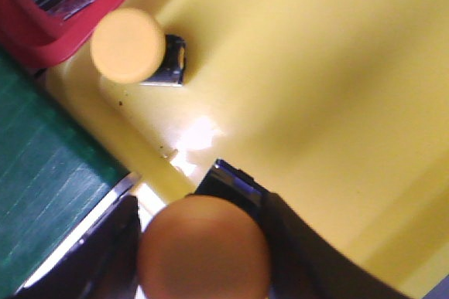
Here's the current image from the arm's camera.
The width of the yellow button at (128, 39) is 3.8cm.
Comparing the yellow plastic tray at (315, 89) with the yellow button at (128, 39), the object at greater depth is the yellow plastic tray.
